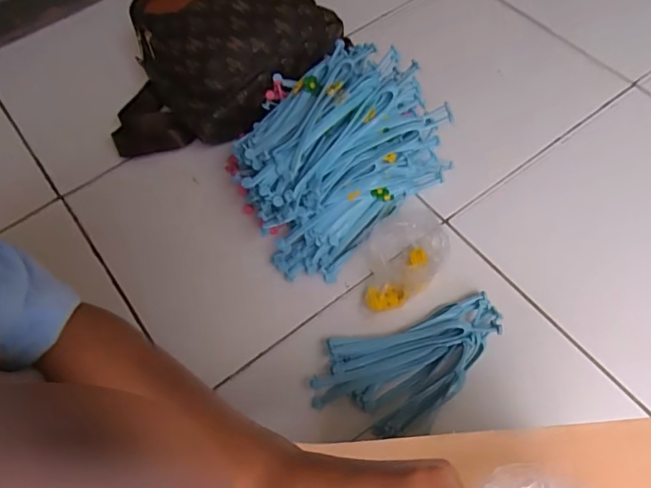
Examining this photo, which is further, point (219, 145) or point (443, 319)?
point (219, 145)

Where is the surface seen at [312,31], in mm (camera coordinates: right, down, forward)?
(-13, -284, 711)

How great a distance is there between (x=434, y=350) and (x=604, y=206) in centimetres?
43.0

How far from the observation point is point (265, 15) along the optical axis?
0.706m

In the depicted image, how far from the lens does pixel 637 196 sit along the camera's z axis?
2.498 ft

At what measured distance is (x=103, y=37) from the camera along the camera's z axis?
35.49 inches

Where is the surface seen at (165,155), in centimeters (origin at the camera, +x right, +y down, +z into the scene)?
(-22.9, -12.6, 77.7)

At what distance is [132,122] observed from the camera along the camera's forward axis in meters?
0.792

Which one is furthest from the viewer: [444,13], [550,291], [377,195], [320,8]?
[444,13]

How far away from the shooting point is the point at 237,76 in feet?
2.299

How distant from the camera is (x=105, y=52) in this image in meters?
0.902

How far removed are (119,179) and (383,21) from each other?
0.522 meters

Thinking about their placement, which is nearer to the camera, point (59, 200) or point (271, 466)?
point (271, 466)

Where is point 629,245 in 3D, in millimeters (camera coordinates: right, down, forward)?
(489, 2, 771)

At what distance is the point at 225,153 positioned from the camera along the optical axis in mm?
760

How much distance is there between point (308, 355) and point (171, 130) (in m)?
0.381

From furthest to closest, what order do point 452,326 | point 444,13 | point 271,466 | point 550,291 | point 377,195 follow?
point 444,13, point 550,291, point 377,195, point 452,326, point 271,466

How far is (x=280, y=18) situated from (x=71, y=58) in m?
0.416

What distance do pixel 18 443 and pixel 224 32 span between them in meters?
0.605

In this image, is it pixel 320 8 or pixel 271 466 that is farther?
pixel 320 8

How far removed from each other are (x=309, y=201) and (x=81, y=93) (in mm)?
524

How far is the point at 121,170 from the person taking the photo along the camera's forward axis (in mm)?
796

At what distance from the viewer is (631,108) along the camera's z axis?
2.435 feet
